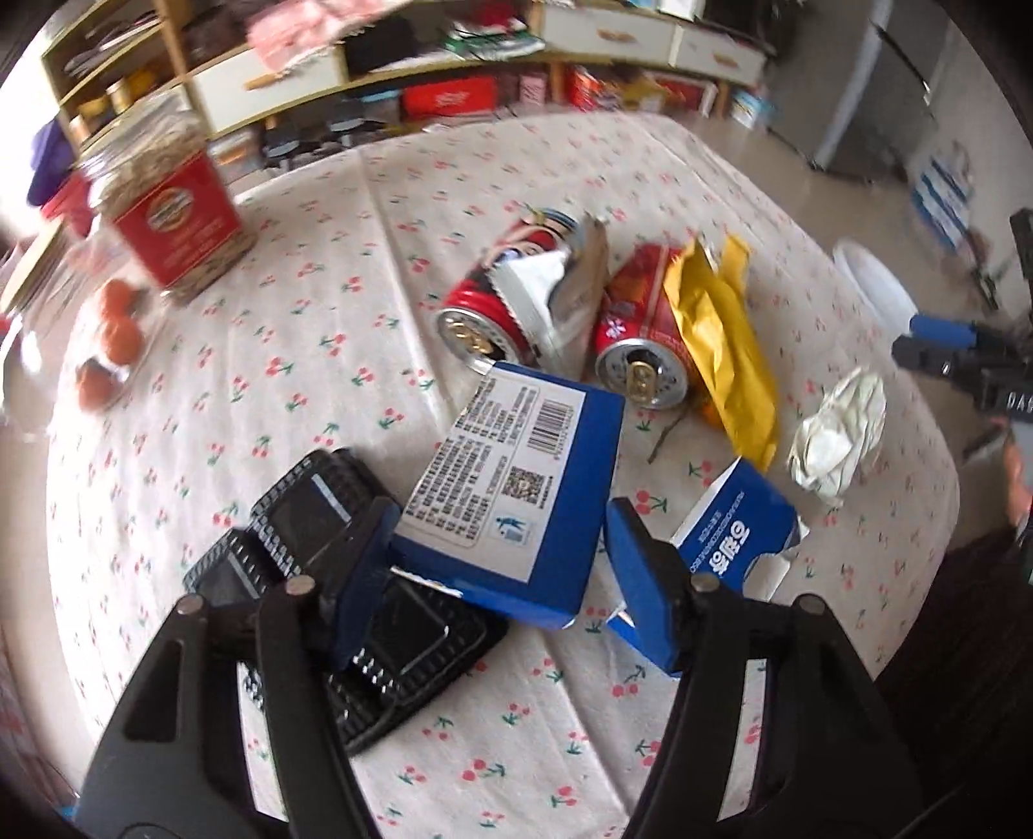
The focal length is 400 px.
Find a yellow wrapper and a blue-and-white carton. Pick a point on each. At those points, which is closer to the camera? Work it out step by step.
Yellow wrapper: pixel (708, 301), depth ~ 15.4 cm
Blue-and-white carton: pixel (500, 523), depth ~ 10.8 cm
Depths: 10.8 < 15.4
Answer: blue-and-white carton
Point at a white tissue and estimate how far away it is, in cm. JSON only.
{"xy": [837, 441], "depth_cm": 14.1}
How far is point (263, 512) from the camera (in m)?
0.137
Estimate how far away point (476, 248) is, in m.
0.249
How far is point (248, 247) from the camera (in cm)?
24.7
